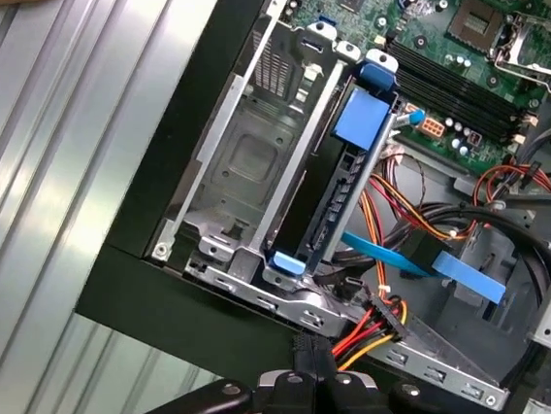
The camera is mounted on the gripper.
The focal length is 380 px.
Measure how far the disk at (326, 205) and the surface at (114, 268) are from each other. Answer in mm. Around 107 millimeters, point to point.
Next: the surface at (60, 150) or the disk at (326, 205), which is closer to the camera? The disk at (326, 205) sits closer.
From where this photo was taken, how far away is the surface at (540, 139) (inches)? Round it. 13 inches or so.
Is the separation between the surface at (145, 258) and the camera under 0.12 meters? no
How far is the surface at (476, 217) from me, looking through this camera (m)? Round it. The depth is 0.30 meters.
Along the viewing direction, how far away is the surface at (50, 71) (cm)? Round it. Estimated at 34 centimeters.
